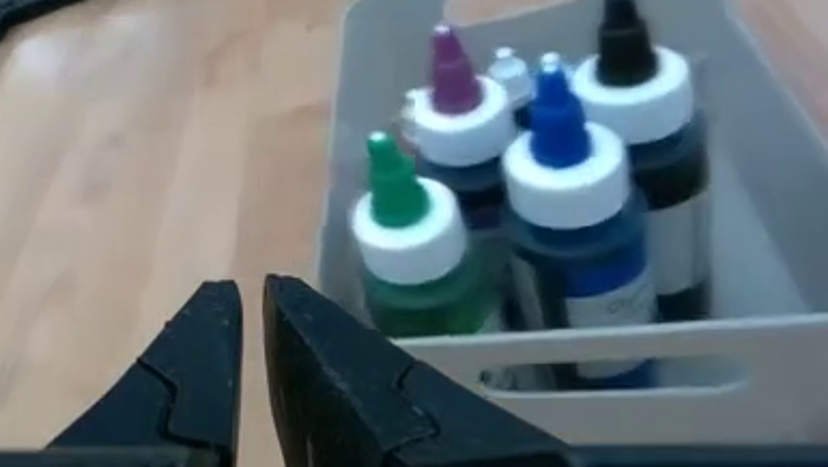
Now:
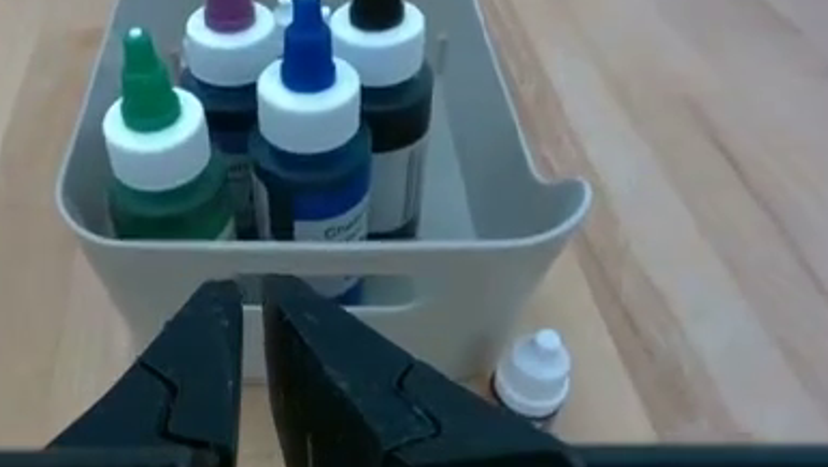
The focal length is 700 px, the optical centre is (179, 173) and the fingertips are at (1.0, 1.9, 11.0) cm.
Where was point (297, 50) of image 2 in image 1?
[547, 127]
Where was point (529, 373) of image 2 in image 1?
out of view
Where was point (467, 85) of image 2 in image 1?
[752, 120]
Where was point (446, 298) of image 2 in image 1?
[772, 378]
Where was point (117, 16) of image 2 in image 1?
[338, 104]
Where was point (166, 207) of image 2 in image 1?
[428, 298]
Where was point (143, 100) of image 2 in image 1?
[391, 197]
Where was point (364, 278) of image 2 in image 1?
[657, 360]
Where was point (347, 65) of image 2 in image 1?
[603, 129]
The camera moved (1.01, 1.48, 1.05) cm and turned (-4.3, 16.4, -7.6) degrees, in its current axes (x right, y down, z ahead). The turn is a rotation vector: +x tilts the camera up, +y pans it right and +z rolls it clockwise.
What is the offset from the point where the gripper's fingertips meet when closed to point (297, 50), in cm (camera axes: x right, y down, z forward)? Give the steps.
Match in image 1: (547, 127)
Lens distortion: small
Without the rotation = (547, 127) rotated by (4.3, -16.4, 7.6) degrees = (327, 113)
Shift in y = 113 - 50 = 63 px
Pixels from centre = 113 - 173 = -60 px
Depth = (focal length * move down - pixels from centre * move ahead) / shift = (700 * 1.48 - (-60) * 1.05) / 63 = (1036 - (-63)) / 63 = 1099 / 63 = 17.4 cm
Right of the camera = (x - centre x) * depth / focal length = (297 - 179) * 17.4 / 700 = 2.9 cm
Down from the camera = (y - centre y) * depth / focal length = (50 - 173) * 17.4 / 700 = -3.1 cm
Offset = (right, down, depth) - fingertips = (2.9, -3.1, 17.4) - (1.0, 1.9, 11.0) = (1.9, -5.0, 6.4) cm
If I closed now, would that point be between the fingertips? no
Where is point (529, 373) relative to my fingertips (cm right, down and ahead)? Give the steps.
Match in image 1: out of view, so can't triangulate
Estimated depth ~ 18.3 cm
Right of the camera = (x - centre x) * depth / focal length = (529 - 179) * 18.3 / 700 = 9.2 cm
Down from the camera = (y - centre y) * depth / focal length = (373 - 173) * 18.3 / 700 = 5.2 cm
Offset = (right, down, depth) - fingertips = (9.2, 5.2, 18.3) - (1.0, 1.9, 11.0) = (8.2, 3.3, 7.3) cm
If I closed now, would that point be between the fingertips? no
